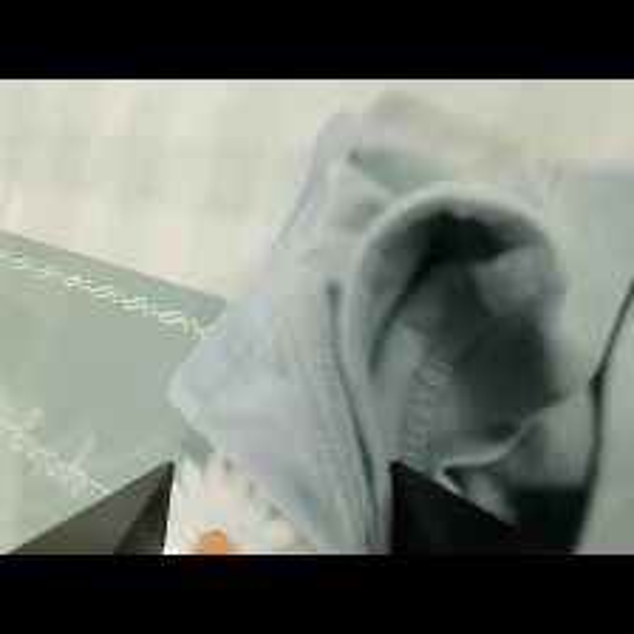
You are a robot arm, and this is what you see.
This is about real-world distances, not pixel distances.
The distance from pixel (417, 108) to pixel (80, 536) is 19.5 cm.
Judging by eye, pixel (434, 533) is 15.5 cm from the camera.
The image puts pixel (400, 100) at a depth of 25.1 cm.
